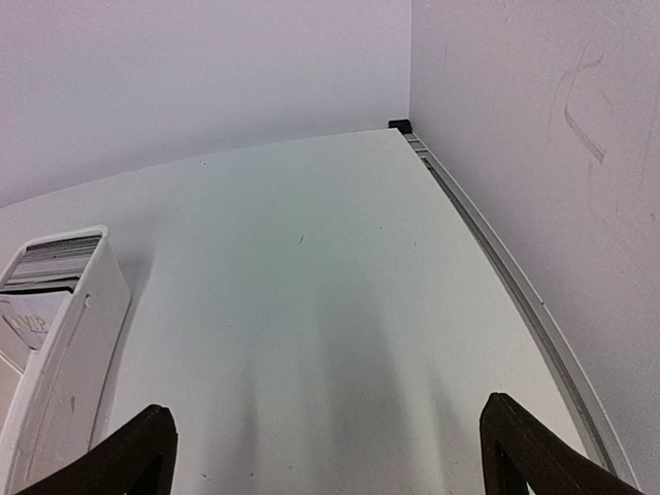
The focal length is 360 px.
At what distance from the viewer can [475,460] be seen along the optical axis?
0.473 feet

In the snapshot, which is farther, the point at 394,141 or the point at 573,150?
the point at 394,141

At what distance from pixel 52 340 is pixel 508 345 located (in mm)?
261

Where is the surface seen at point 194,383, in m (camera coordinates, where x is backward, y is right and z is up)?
(-0.191, -0.076, -0.080)

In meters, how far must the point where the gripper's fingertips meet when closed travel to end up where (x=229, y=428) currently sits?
0.10

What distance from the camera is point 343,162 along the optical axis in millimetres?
374

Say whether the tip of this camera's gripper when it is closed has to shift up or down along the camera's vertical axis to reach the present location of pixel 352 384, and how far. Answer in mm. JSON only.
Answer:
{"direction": "down", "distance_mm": 23}

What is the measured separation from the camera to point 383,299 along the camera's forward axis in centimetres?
22.9

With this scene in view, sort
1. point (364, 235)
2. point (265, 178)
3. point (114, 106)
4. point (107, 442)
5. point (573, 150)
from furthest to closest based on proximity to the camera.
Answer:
point (114, 106) → point (265, 178) → point (364, 235) → point (573, 150) → point (107, 442)

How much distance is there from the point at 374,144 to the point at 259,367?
29.4 cm

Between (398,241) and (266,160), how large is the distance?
0.643ft

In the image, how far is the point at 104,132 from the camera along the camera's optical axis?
0.41 metres

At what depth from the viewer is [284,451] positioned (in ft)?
0.52

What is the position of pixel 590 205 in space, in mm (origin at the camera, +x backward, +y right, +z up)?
(-176, 166, 26)

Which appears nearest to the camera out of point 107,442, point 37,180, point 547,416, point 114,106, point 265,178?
point 107,442

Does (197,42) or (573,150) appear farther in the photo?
(197,42)

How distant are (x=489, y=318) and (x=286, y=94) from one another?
36.2cm

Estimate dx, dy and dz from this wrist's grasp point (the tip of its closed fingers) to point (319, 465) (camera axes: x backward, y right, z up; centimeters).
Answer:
(-5.9, -0.1, -5.5)

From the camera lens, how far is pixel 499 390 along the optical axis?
0.17 meters

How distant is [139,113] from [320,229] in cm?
31.6

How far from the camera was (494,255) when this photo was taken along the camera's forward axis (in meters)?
0.26

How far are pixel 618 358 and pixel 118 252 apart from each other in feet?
1.29

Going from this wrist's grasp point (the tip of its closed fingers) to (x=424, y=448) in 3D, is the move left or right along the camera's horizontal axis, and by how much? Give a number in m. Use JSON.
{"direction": "right", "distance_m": 0.052}

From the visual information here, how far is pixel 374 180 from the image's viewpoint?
0.34 m

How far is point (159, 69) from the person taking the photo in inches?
14.83

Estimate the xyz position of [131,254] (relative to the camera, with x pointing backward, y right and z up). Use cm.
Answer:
(-28.6, -17.1, -0.5)

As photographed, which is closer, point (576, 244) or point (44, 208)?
point (576, 244)
